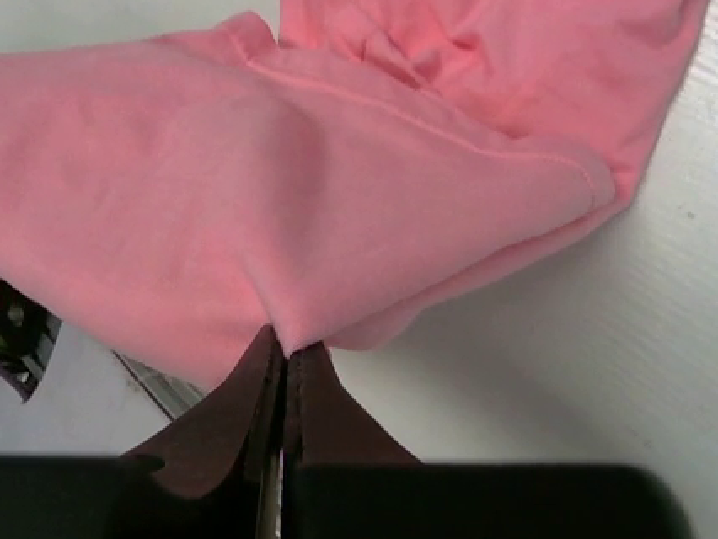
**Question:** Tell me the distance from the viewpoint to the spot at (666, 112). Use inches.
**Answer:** 11.0

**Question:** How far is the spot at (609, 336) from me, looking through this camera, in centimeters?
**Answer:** 29.8

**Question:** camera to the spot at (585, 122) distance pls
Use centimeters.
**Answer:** 28.5

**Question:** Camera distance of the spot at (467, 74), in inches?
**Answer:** 12.1

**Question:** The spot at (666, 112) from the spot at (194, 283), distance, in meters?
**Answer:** 0.216

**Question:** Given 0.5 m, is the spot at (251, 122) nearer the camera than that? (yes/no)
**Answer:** yes

